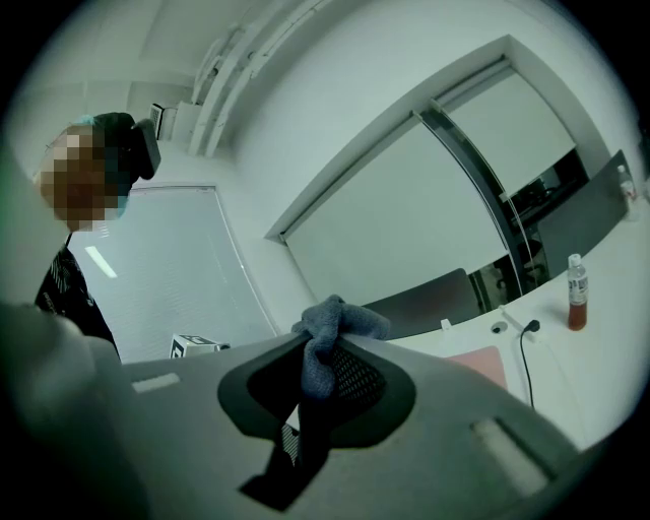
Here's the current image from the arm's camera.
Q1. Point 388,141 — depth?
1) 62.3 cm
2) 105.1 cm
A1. 1

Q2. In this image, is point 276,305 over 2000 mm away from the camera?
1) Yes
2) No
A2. 2

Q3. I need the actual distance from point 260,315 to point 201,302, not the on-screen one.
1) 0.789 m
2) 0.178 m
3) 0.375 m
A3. 3

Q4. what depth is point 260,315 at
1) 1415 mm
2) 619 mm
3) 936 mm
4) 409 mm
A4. 3

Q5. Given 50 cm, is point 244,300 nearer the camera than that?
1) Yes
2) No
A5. 2

